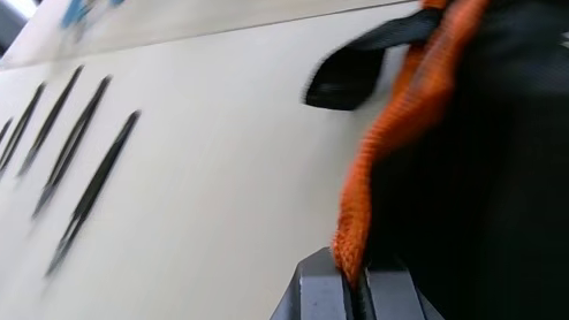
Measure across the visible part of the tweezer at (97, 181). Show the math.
Physical span ≈ 11.7 cm
Opposite edges: (48, 275), (134, 112)
Apparent span = √((134 − 48)² + (275 − 112)²) = 184 px
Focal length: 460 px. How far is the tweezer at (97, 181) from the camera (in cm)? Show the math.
Depth = focal length × physical span / apparent span = 460 × 11.7 / 184 = 29.2 cm
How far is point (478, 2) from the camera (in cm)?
14.2
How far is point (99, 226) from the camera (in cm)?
25.3
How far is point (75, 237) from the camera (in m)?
0.262
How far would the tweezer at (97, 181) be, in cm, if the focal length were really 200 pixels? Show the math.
Depth = focal length × physical span / apparent span = 200 × 11.7 / 184 = 12.7 cm
